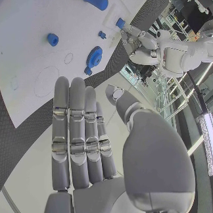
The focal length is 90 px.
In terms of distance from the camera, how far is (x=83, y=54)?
9.14 inches

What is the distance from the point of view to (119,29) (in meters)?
0.279

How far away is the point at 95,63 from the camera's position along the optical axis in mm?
285

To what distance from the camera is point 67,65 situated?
0.680 feet

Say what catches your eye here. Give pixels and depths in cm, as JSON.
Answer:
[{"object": "gear", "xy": [93, 56], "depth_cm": 25.9}]

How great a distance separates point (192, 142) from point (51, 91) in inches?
121.29

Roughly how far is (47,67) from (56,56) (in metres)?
0.024

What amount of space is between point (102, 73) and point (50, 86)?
0.323m

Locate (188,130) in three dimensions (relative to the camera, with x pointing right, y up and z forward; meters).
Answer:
(2.611, -0.508, 2.021)

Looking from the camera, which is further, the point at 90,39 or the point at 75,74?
the point at 75,74

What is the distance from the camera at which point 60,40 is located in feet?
0.467

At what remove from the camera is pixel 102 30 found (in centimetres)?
22.1

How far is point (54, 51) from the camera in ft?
0.483

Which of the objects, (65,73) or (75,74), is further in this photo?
(75,74)

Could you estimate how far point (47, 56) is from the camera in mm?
139

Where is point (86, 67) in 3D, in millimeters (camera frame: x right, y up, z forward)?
(-68, 106, 292)

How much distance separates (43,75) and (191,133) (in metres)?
3.222
